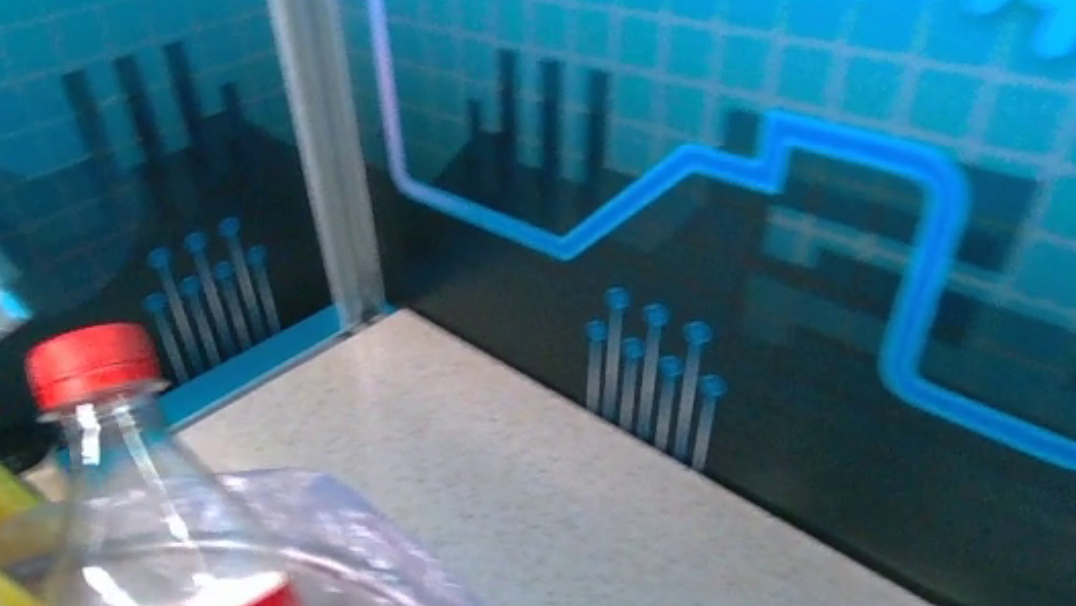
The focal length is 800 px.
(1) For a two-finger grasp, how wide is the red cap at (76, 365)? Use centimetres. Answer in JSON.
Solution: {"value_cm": 1.8}
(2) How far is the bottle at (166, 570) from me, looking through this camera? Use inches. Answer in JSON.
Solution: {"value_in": 7.9}
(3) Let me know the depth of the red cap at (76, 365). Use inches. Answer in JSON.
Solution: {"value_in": 8.1}
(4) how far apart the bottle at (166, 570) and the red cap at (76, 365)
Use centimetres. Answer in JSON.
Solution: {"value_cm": 5.7}
